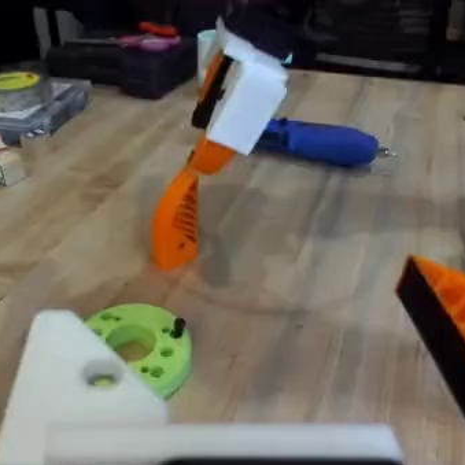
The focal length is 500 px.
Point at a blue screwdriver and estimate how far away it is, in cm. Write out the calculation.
Location: (340, 146)
Edge pixels: (322, 163), (329, 125)
Apparent span = √((329 − 322)² + (163 − 125)²) = 39 px
True span ≈ 4.5 cm
Distance = focal length × true span / apparent span = 500 × 4.5 / 39 = 57.7 cm
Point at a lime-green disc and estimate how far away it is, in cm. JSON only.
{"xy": [133, 323], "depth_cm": 38.1}
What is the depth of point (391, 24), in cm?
163.9
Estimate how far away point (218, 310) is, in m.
0.418
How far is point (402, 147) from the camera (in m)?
0.653
